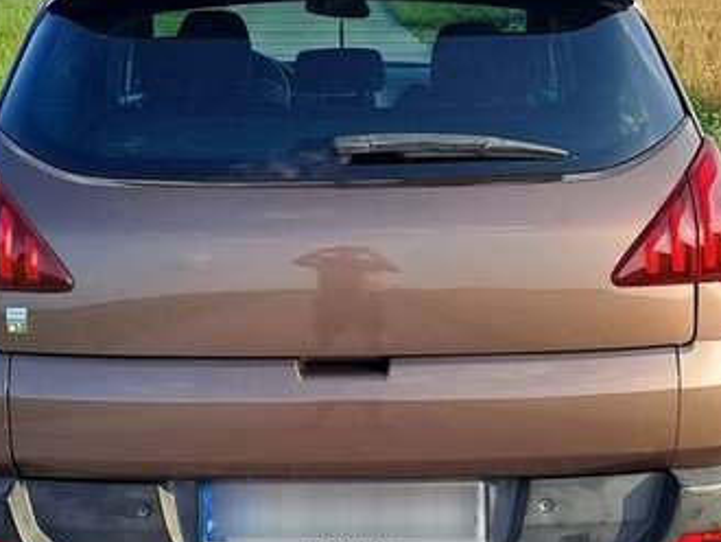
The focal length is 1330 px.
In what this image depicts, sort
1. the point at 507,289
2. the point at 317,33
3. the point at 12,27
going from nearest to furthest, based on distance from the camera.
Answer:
the point at 507,289 < the point at 317,33 < the point at 12,27

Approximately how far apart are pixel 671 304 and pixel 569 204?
10.8 inches

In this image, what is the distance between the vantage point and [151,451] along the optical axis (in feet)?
8.14

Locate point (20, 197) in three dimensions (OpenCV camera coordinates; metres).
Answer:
(-0.65, -0.14, 2.54)

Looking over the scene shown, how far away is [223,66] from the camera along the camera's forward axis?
274cm

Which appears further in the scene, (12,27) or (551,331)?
(12,27)

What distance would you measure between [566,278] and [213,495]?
78cm

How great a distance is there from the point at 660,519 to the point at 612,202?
2.02 feet

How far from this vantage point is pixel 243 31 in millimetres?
2859

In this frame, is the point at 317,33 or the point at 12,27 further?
the point at 12,27

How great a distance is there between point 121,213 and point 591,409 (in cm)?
95

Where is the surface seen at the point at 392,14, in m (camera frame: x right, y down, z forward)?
(0.09, -0.73, 3.75)

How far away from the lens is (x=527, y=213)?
248 centimetres

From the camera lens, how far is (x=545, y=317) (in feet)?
8.12

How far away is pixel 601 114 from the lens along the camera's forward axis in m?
2.64

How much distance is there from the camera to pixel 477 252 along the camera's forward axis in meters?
2.45

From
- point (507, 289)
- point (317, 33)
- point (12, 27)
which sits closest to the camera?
point (507, 289)

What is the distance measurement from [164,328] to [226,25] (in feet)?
2.44

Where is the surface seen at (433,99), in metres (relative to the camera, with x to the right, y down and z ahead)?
(0.15, -0.35, 2.67)

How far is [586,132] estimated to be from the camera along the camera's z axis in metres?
2.61

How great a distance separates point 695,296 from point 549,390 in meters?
0.35

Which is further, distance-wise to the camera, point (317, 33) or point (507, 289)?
point (317, 33)

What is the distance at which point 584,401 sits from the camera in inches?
97.5
